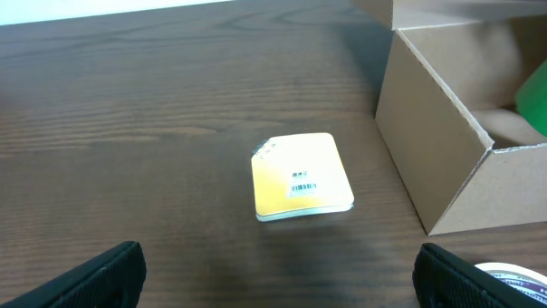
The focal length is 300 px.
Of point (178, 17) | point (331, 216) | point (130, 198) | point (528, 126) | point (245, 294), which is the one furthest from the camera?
point (178, 17)

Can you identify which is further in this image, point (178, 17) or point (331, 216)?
point (178, 17)

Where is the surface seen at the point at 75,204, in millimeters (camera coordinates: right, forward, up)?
(-179, 266, -46)

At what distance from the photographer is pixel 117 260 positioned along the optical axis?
81 mm

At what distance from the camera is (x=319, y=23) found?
1.531 feet

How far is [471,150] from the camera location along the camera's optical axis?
16.1cm

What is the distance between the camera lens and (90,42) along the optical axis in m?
0.472

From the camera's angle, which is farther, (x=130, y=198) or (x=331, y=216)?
(x=130, y=198)

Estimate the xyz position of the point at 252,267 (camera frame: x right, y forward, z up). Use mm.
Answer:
(-16, 218, -85)

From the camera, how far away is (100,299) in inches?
2.93

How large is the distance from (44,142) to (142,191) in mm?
148

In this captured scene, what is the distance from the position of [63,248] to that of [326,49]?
376 millimetres

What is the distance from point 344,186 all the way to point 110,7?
542 millimetres

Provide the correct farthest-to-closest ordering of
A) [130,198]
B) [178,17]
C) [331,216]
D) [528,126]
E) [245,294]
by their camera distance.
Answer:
[178,17], [528,126], [130,198], [331,216], [245,294]

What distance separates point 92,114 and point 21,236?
155mm

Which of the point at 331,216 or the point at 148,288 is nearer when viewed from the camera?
the point at 148,288

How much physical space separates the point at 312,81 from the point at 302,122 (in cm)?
7.5

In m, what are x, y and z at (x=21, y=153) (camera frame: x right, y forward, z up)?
(-0.269, 0.312, 0.000)

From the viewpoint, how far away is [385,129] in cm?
28.6

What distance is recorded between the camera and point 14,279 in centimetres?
22.3

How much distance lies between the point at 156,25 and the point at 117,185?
0.332m

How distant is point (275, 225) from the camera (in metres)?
0.240

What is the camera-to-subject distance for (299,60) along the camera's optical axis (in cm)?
39.9
